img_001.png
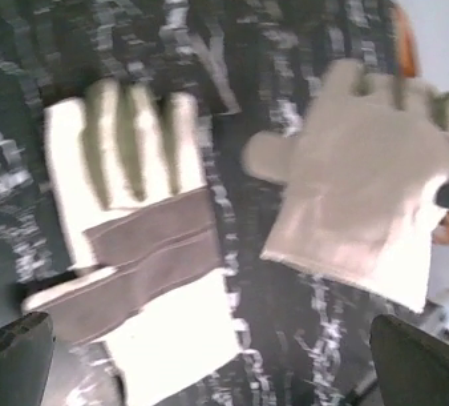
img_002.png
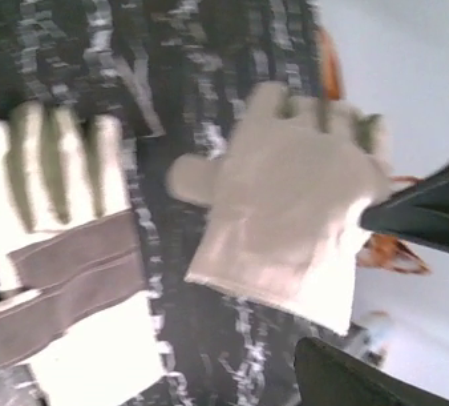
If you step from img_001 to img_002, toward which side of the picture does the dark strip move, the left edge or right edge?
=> Left edge.
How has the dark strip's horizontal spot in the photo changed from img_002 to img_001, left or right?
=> Right.
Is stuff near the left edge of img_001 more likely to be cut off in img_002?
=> Yes.
